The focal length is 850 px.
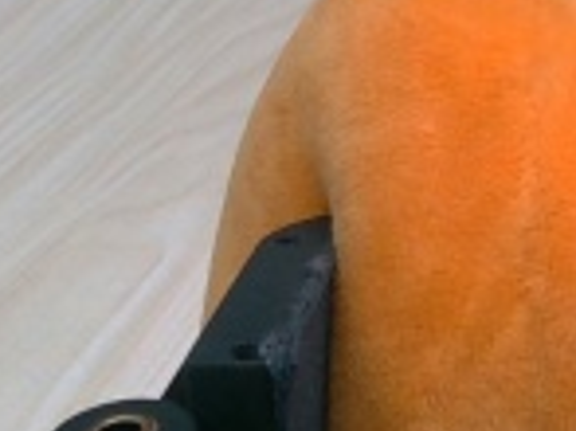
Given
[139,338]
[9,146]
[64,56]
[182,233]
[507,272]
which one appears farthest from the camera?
[64,56]

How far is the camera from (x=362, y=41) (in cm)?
9.5

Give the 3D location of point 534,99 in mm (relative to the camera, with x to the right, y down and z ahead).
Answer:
(25, -12, 83)

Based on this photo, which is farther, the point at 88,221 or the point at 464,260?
the point at 88,221

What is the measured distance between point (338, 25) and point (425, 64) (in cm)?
1.4

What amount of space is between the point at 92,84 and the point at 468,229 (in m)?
0.231

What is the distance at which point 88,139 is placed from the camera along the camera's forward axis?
0.892 feet

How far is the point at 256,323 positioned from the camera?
0.077 meters

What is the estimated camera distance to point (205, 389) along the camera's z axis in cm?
7.2

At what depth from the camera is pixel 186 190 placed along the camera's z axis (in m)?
0.250

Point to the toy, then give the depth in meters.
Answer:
(542, 240), 0.078 meters

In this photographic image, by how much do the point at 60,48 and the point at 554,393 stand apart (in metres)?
0.267

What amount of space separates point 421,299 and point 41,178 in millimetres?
196

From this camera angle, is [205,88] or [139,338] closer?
[139,338]

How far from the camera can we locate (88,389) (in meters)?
0.202

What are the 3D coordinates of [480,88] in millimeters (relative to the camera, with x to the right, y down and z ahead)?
(20, -13, 86)

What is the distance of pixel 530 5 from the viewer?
0.293 feet

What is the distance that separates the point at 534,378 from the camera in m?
0.076
